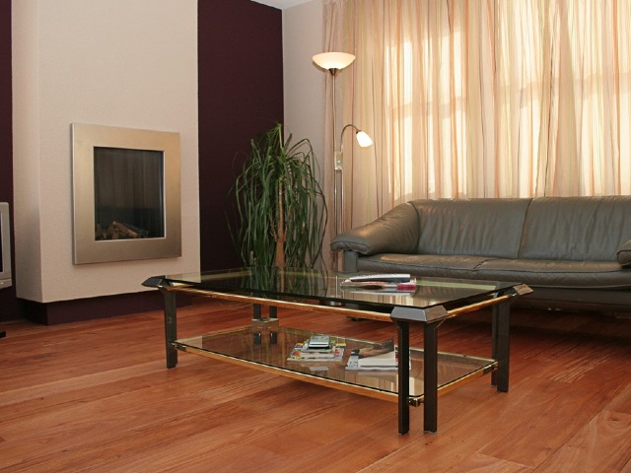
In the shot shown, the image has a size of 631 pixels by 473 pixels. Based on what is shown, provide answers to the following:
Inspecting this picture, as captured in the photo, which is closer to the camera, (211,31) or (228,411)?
(228,411)

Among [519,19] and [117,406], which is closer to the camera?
[117,406]

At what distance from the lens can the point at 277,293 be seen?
89.1 inches

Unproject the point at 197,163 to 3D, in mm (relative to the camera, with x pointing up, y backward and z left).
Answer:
(536, -4609, 859)

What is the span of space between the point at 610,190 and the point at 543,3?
1266mm

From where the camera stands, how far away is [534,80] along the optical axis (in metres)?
4.11

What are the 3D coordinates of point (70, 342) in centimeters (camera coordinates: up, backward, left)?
(-56, -335, 130)

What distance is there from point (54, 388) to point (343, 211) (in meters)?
3.00

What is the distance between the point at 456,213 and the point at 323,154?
5.11ft

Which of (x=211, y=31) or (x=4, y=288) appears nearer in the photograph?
(x=4, y=288)

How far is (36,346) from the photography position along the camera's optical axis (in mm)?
3262

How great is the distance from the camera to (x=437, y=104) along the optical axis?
4.55m

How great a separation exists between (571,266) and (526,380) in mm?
848

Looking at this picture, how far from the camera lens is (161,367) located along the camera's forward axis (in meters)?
2.77

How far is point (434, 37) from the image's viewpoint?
4555 millimetres

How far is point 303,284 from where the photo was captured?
2496 millimetres

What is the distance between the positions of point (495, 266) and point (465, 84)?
5.35ft

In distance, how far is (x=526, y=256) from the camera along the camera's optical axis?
381cm

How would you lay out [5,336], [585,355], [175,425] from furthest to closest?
[5,336]
[585,355]
[175,425]

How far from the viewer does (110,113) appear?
4.05 metres

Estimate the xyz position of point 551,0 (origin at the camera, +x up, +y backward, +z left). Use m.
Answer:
(1.49, -4.00, -1.49)

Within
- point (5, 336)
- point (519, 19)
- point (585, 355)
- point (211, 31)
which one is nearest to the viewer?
point (585, 355)

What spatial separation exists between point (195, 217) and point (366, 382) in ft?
9.32
